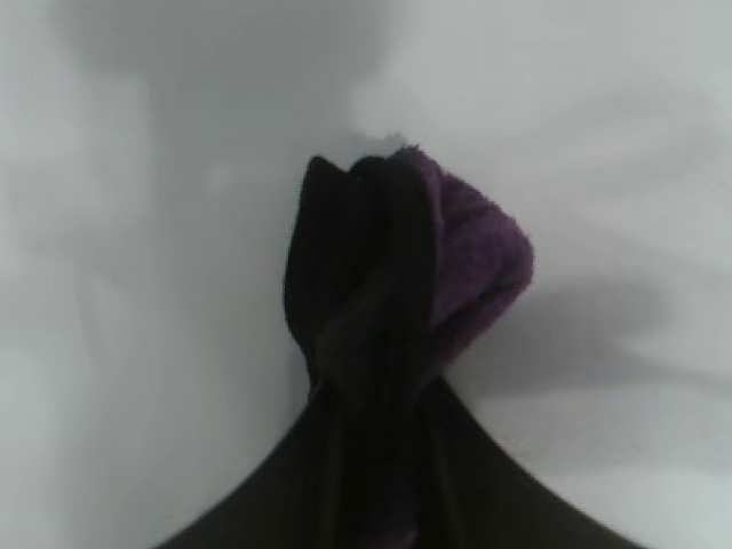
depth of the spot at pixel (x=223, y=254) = 0.151 m
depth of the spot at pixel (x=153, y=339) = 0.160 m
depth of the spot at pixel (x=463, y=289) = 0.104 m
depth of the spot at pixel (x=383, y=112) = 0.137 m
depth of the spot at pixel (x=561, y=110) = 0.125 m
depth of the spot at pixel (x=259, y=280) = 0.148 m
